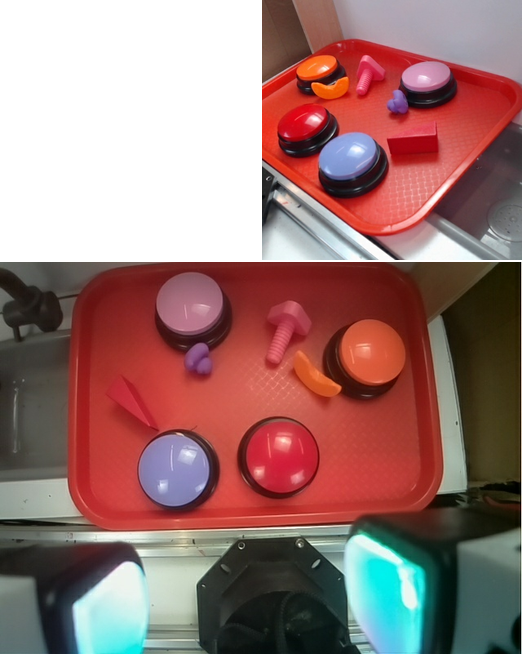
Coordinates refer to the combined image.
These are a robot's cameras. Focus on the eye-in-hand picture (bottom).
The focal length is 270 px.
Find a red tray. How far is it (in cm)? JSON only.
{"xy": [391, 425], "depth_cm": 30.3}
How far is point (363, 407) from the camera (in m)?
0.30
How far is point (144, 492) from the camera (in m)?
0.29
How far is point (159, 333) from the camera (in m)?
0.30
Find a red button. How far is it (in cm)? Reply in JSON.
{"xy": [277, 456], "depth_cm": 27.1}
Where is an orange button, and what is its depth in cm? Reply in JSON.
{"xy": [370, 355], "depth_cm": 27.7}
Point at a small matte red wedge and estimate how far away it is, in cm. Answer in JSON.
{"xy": [131, 399], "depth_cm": 27.1}
